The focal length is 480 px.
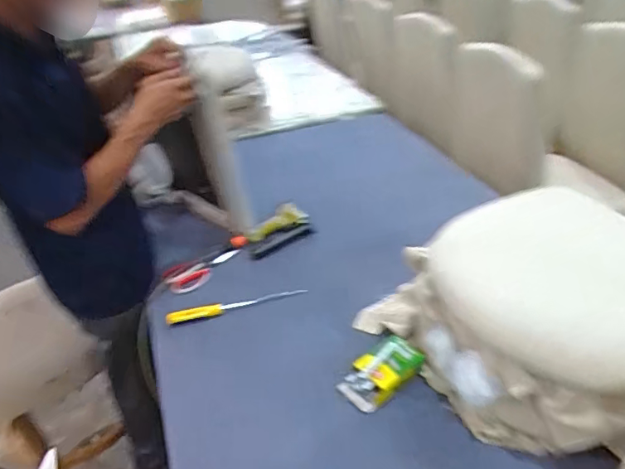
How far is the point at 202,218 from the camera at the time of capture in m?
1.417

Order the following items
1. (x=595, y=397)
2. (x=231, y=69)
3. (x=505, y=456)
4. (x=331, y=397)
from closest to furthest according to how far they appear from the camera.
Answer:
(x=595, y=397) → (x=505, y=456) → (x=331, y=397) → (x=231, y=69)

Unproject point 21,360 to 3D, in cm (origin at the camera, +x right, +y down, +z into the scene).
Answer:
(-80.8, 35.2, 134.3)

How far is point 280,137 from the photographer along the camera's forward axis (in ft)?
6.415

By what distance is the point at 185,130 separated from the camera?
1225 mm

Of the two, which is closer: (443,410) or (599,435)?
(599,435)

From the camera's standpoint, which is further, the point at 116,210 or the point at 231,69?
the point at 231,69

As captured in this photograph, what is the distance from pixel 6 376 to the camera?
53.41 inches

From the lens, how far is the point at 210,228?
53.50 inches

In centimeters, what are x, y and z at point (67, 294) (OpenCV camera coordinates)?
(-58.5, 14.3, 115.2)

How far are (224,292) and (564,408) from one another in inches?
28.53

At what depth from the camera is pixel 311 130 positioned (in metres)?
1.913

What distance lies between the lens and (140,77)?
3.484 ft

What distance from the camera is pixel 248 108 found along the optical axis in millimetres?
2028

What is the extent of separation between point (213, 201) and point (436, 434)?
87.0cm

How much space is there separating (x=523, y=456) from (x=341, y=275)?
51.1 cm

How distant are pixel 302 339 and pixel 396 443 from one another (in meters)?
0.295

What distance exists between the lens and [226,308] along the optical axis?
107.8 centimetres

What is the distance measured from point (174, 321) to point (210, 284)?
0.493 feet

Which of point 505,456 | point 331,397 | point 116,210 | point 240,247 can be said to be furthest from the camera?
point 240,247

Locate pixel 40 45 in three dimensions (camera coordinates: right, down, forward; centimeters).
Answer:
(-52.6, -36.4, 93.2)

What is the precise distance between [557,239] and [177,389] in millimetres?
794

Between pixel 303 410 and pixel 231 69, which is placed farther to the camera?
pixel 231 69
